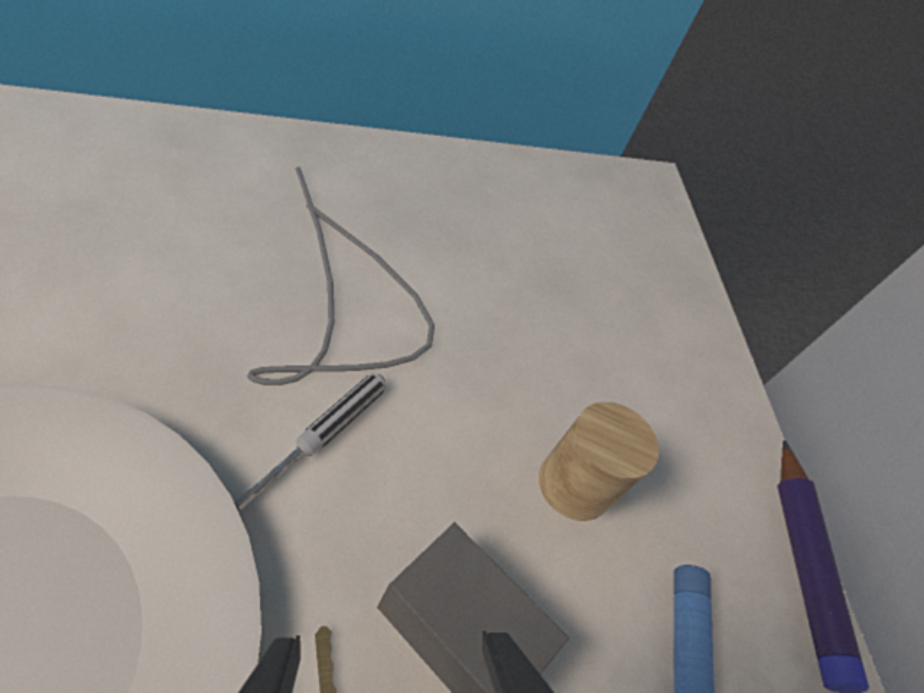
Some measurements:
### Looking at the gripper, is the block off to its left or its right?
right

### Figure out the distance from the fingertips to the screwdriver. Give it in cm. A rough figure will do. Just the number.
19

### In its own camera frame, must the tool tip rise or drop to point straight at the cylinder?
up

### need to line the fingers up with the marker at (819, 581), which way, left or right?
right

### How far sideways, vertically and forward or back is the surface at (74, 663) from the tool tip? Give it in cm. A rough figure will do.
left: 13, down: 6, forward: 12

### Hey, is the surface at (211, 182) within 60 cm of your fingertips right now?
yes

